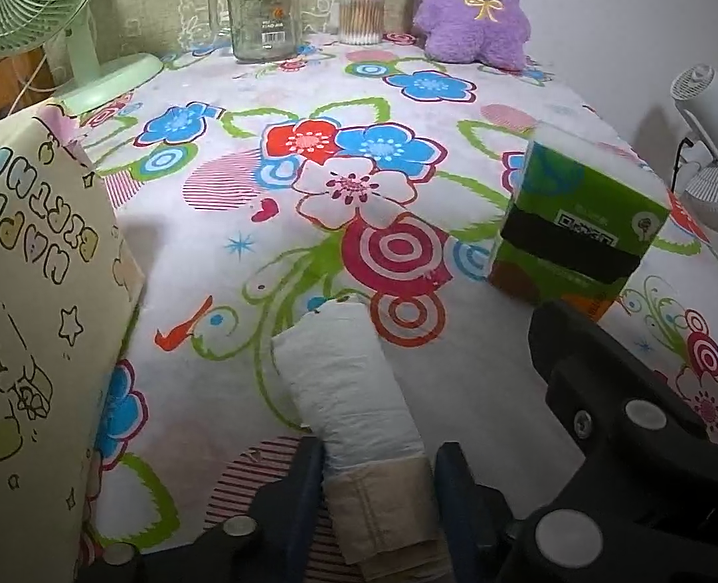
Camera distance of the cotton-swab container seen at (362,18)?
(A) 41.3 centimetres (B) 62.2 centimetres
A
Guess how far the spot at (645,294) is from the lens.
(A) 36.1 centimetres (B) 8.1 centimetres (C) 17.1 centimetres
C
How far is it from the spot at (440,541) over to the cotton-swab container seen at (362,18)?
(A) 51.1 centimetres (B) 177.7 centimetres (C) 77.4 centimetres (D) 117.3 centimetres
A
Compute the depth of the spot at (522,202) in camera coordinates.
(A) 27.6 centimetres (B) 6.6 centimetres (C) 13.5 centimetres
C
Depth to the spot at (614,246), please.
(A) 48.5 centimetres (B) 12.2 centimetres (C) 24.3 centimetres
B
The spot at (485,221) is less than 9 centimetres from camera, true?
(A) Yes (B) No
B
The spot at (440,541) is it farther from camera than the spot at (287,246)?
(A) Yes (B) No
B
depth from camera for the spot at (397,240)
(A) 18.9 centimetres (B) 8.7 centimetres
A
